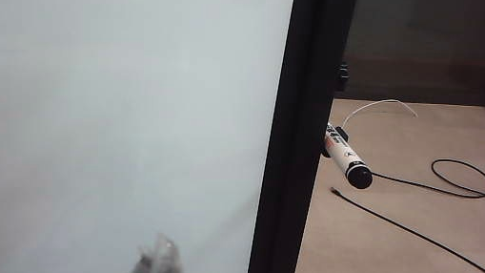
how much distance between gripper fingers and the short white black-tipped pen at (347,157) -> 224 mm
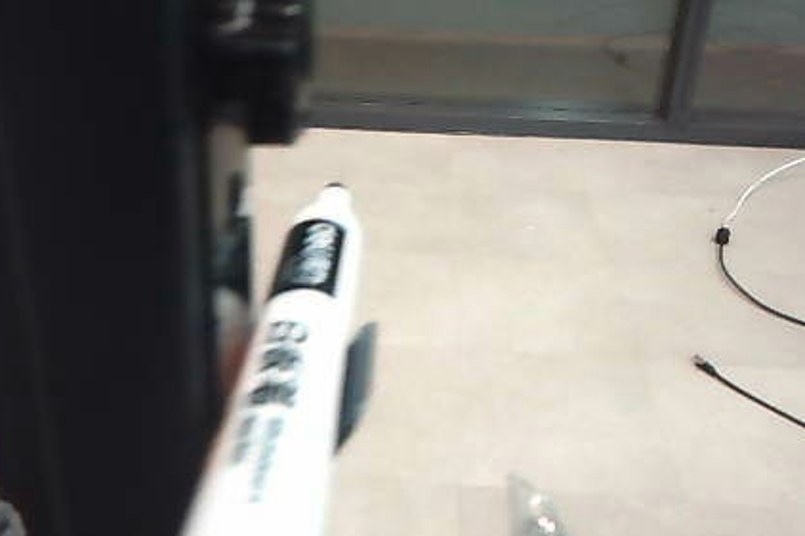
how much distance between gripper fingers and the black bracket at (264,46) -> 55 mm
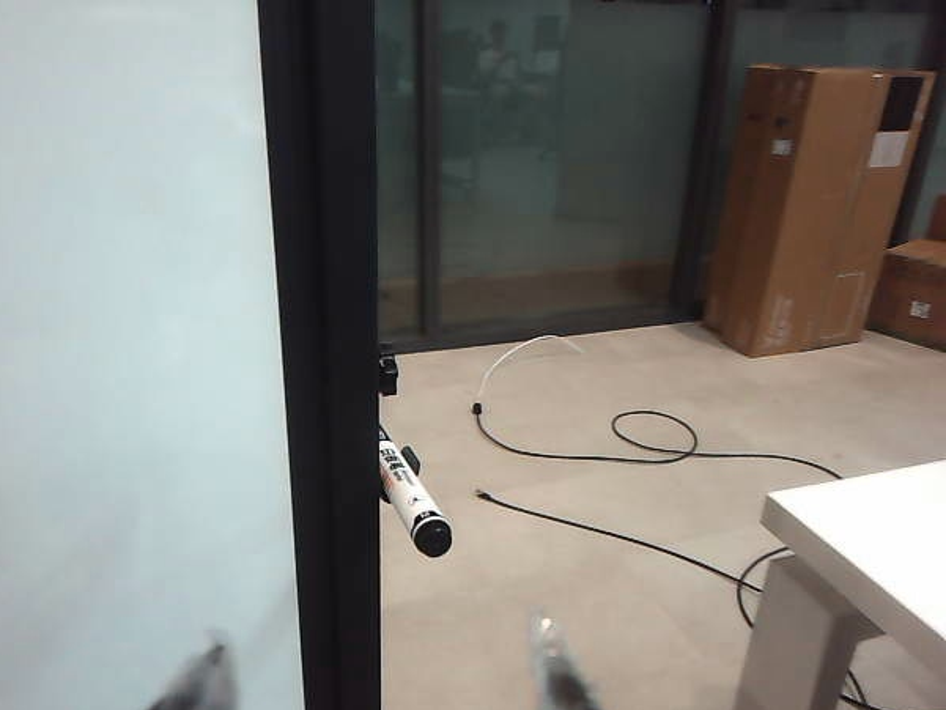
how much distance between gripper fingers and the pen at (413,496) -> 201 mm
